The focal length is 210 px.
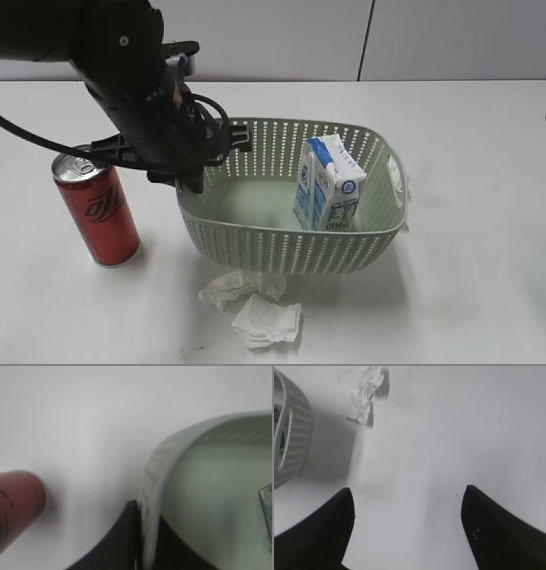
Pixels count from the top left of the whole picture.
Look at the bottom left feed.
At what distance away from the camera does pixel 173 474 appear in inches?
6.97

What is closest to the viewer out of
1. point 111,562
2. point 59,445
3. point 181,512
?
point 111,562

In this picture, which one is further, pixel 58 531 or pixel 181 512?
pixel 58 531

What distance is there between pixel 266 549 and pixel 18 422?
25.7 centimetres

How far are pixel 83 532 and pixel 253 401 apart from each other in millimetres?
221

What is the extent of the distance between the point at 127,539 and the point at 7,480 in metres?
0.12

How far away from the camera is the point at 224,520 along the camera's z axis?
18.4cm

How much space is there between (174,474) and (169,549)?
108mm

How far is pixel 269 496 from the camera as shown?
184 mm

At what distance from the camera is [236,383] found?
218 millimetres

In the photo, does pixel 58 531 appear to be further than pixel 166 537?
Yes

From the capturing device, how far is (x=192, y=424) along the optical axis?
216mm

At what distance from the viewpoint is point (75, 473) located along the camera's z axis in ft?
0.68

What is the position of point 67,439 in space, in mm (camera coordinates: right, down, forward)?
(-66, -21, 204)

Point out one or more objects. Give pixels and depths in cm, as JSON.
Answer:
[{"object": "carton", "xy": [266, 501], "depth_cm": 18.6}]

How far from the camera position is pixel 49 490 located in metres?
0.20

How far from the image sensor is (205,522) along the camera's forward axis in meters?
0.18

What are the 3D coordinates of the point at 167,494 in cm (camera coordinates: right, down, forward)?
(2.7, 2.8, 17.6)
